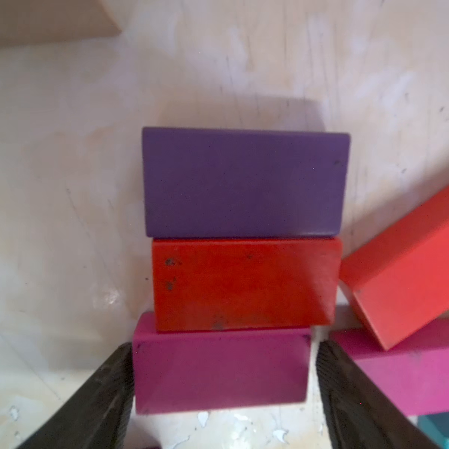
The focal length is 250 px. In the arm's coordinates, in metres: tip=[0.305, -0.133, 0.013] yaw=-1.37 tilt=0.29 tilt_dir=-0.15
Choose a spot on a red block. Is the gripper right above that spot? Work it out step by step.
Red block: pixel (245, 283)
Going straight down, the gripper lands at: (223, 357)
Error right in the image ~ 0.007 m
Error up in the image ~ 0.032 m
Image right, in the arm's axes = (cos(yaw), sin(yaw)) = (cos(-1.37), sin(-1.37)) = (0.199, -0.980)
Image up, in the arm's axes = (-sin(yaw), cos(yaw)) = (0.980, 0.199)
Move = error right * image right + error up * image up = 0.007 * (0.199, -0.980) + 0.032 * (0.980, 0.199) = (0.033, 0.000) m
Target = tip + move = (0.305, -0.133) + (0.033, 0.000) = (0.338, -0.133) m
Distance to move = sqrt(0.033**2 + 0.000**2) = 0.033 m
Lined up (within 0.02 m)? 0.033 >= 0.02, so no
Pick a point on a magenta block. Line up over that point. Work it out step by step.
Magenta block: pixel (220, 369)
Going straight down, the gripper lands at: (223, 357)
Error right in the image ~ -0.001 m
Error up in the image ~ 0.003 m
Image right, in the arm's axes = (cos(yaw), sin(yaw)) = (cos(-1.37), sin(-1.37)) = (0.199, -0.980)
Image up, in the arm's axes = (-sin(yaw), cos(yaw)) = (0.980, 0.199)
Move = error right * image right + error up * image up = -0.001 * (0.199, -0.980) + 0.003 * (0.980, 0.199) = (0.003, 0.002) m
Target = tip + move = (0.305, -0.133) + (0.003, 0.002) = (0.308, -0.131) m
Distance to move = sqrt(0.003**2 + 0.002**2) = 0.004 m
Lined up before moving (within 0.02 m)? 0.004 < 0.02, so yes
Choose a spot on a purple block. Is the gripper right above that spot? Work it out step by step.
Purple block: pixel (245, 182)
Going straight down, the gripper lands at: (223, 357)
Error right in the image ~ 0.006 m
Error up in the image ~ 0.063 m
Image right, in the arm's axes = (cos(yaw), sin(yaw)) = (cos(-1.37), sin(-1.37)) = (0.199, -0.980)
Image up, in the arm's axes = (-sin(yaw), cos(yaw)) = (0.980, 0.199)
Move = error right * image right + error up * image up = 0.006 * (0.199, -0.980) + 0.063 * (0.980, 0.199) = (0.063, 0.007) m
Target = tip + move = (0.305, -0.133) + (0.063, 0.007) = (0.368, -0.126) m
Distance to move = sqrt(0.063**2 + 0.007**2) = 0.063 m
Lined up (within 0.02 m)? 0.063 >= 0.02, so no
